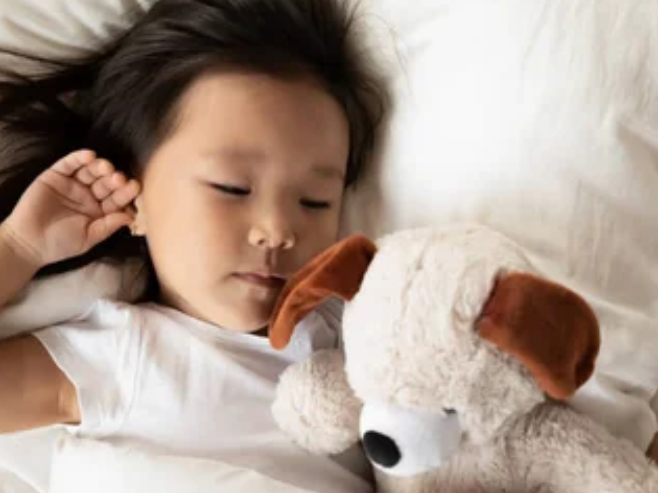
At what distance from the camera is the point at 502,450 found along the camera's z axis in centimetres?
76

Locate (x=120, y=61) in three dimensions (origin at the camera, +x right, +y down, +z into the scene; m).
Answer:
(-0.20, -0.18, 0.95)

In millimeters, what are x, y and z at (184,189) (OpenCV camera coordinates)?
(-124, -50, 861)

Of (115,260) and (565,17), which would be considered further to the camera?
(115,260)

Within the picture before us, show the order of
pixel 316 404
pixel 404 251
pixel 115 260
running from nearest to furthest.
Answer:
pixel 404 251 → pixel 316 404 → pixel 115 260

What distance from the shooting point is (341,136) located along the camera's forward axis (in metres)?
0.90

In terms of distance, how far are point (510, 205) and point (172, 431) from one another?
367 mm

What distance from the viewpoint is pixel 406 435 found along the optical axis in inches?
26.3

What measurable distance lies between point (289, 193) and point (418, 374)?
0.27 meters

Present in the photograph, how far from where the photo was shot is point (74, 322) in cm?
95

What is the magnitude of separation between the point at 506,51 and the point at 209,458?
45 cm

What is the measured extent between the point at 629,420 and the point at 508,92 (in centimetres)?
30

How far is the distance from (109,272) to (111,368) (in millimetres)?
107

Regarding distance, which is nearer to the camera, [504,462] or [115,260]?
[504,462]

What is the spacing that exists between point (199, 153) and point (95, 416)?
26cm

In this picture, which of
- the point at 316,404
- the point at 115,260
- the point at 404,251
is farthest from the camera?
the point at 115,260

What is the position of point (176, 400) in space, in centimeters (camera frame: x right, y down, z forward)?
(-14, 14, 90)

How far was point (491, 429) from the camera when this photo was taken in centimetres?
69

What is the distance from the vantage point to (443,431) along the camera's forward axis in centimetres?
67

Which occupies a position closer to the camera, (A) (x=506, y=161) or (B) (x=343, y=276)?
(B) (x=343, y=276)

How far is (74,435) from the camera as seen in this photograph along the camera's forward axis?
921 millimetres

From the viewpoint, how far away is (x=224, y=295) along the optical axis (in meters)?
0.86

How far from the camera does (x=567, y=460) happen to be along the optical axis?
0.75m
